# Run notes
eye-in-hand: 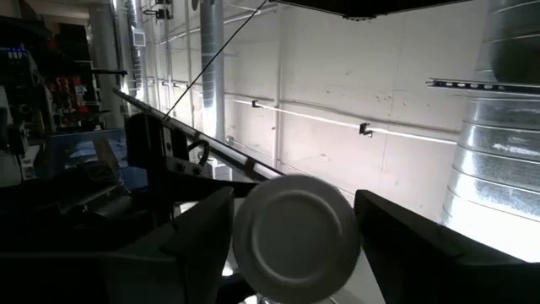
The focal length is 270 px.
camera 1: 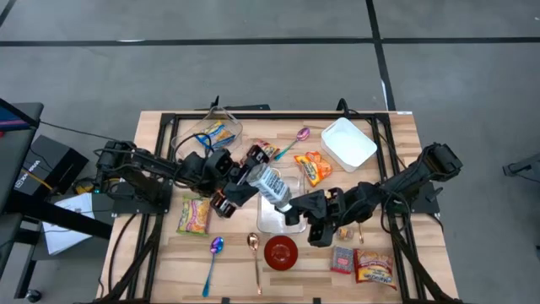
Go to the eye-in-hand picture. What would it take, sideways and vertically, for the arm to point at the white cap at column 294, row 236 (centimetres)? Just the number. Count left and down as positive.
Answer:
[0.2, 0.3]
